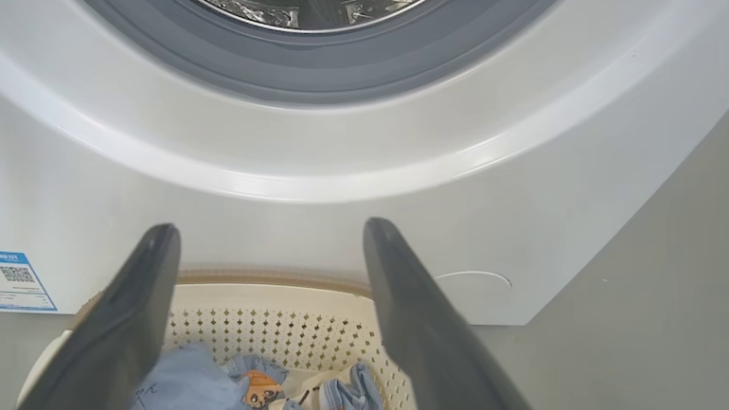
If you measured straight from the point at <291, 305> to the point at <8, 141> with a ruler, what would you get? The point at <8, 141> lies at a distance from the point at <291, 305> of about 26.1 cm.
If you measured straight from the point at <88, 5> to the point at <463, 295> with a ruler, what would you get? The point at <463, 295> lies at a distance from the point at <88, 5> of about 41.6 cm.
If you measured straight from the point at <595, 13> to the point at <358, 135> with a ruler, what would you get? The point at <358, 135> lies at a distance from the point at <595, 13> of about 16.0 cm.
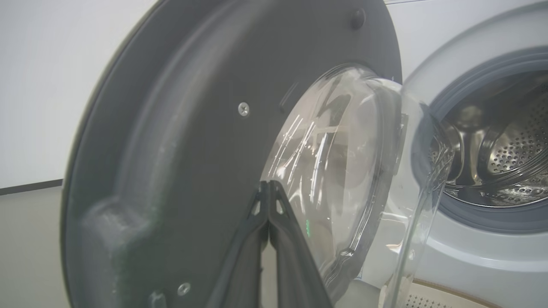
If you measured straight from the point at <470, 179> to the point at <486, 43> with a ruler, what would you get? The point at <486, 43> lies at a distance from the point at <470, 179> of about 25.0 cm.
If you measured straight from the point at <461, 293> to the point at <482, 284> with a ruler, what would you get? The point at <482, 284> lies at a distance from the point at <461, 293> of about 4.7 cm.
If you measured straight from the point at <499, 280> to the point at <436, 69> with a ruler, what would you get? The point at <436, 69> lies at a distance from the point at <499, 280> of about 44.8 cm.
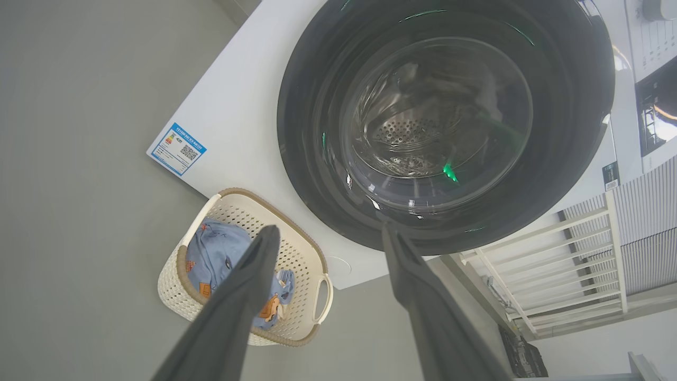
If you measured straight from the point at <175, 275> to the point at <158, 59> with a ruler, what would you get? The point at <158, 59> lies at a distance from the point at <175, 275> of about 58.4 cm.
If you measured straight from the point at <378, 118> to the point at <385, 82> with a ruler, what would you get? The point at <385, 82> lies at a distance from the point at <378, 118> of about 6.9 cm.
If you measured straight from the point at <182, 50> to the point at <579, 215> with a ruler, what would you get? The point at <579, 215> lies at a distance from the point at <182, 50> of about 205.5 cm.
